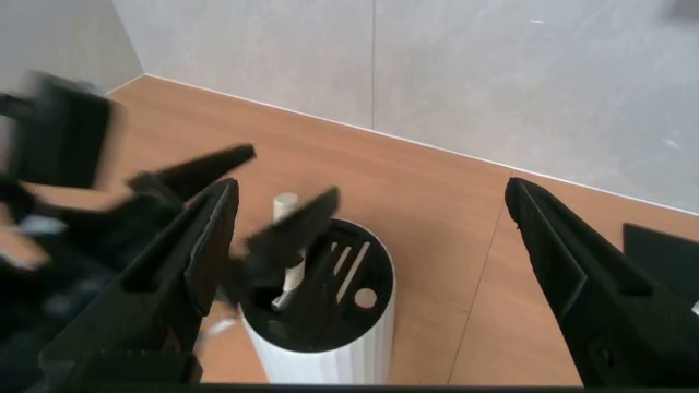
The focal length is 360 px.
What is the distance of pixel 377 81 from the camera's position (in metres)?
0.75

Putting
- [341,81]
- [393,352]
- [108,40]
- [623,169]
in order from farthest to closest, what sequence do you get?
1. [108,40]
2. [341,81]
3. [623,169]
4. [393,352]

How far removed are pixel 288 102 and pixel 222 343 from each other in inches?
23.88

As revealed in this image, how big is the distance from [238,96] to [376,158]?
454mm

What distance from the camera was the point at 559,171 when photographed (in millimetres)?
680

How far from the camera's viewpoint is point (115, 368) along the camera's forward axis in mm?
59

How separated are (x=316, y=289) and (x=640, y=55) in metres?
0.57

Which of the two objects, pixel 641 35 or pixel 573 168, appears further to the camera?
pixel 573 168

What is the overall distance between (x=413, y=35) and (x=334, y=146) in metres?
0.30

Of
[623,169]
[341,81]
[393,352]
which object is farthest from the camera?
[341,81]

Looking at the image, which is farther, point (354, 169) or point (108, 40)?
point (108, 40)

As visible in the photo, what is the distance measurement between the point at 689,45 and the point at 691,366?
0.63 m

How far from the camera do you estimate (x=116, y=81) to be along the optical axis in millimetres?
1052

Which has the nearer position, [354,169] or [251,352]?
[251,352]

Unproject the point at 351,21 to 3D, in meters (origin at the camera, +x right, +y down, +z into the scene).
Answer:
(0.011, -0.340, 0.689)

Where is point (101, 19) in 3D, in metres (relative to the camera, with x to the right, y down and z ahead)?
(-0.670, -0.487, 0.971)

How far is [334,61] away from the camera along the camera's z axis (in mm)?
765

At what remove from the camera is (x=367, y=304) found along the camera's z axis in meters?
0.32

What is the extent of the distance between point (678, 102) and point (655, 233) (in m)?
0.23

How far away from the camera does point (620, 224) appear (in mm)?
629

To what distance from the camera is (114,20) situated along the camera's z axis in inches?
39.29

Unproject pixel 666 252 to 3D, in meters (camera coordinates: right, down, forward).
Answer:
(0.533, 0.094, 0.583)

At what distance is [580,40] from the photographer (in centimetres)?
53.3
